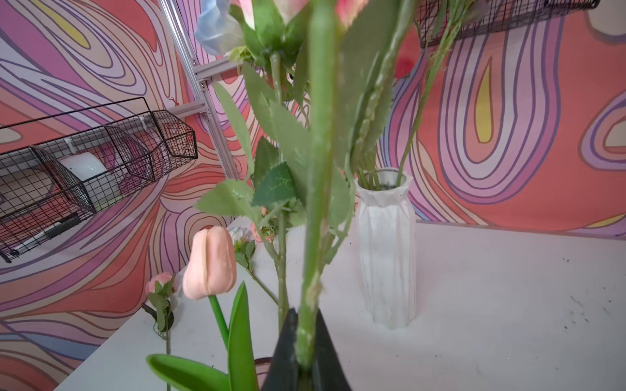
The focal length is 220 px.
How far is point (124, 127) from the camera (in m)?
0.533
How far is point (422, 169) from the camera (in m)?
0.538
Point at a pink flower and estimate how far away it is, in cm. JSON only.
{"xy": [209, 277], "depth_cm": 13.6}
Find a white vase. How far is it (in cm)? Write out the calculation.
Pixel: (385, 213)
Edges: (360, 253), (415, 249)
Apparent size = sqrt((415 - 360)^2 + (253 - 249)^2) = 55 px
Actual size: about 7.4 cm
Depth = focal length * actual size / apparent size = 220 * 7.4 / 55 = 29.6 cm
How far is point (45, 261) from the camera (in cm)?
45.0
